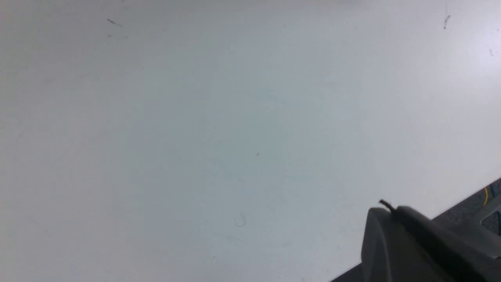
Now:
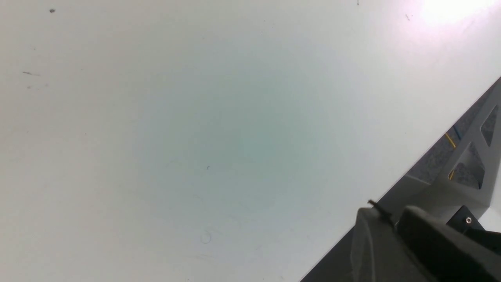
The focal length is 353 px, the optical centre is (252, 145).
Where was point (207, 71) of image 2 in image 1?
[280, 60]
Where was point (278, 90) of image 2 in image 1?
[343, 95]
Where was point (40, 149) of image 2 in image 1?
[106, 98]
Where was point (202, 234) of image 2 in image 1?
[237, 217]
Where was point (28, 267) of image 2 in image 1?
[70, 206]
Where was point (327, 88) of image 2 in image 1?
[393, 105]
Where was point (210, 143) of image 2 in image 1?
[265, 131]
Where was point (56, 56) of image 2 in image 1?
[141, 12]
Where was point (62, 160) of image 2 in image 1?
[124, 113]
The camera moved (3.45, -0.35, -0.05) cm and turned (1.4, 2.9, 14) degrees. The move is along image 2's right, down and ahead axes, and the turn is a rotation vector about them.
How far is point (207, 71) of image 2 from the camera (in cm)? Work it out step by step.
In image 1: (280, 60)
Lens distortion: small
Without the rotation = (280, 60) rotated by (-1.4, -2.9, -14) degrees = (242, 67)
Parallax in x = 242 - 207 = 35 px
Pixels from centre = 242 - 252 = -10 px
Depth = (focal length · move right - pixels from centre · move ahead) / parallax = (353 · 3.45 - (-10) · (-0.05)) / 35 = (1217.85 - 0.5) / 35 = 1217.35 / 35 = 34.8 cm
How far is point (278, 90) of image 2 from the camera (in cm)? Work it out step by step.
In image 1: (343, 95)
Lens distortion: small
Without the rotation = (343, 95) rotated by (-1.4, -2.9, -14) degrees = (311, 86)
Parallax in x = 311 - 278 = 33 px
Pixels from centre = 311 - 252 = 59 px
Depth = (focal length · move right - pixels from centre · move ahead) / parallax = (353 · 3.45 - 59 · (-0.05)) / 33 = (1217.85 - (-2.95)) / 33 = 1220.8 / 33 = 37.0 cm
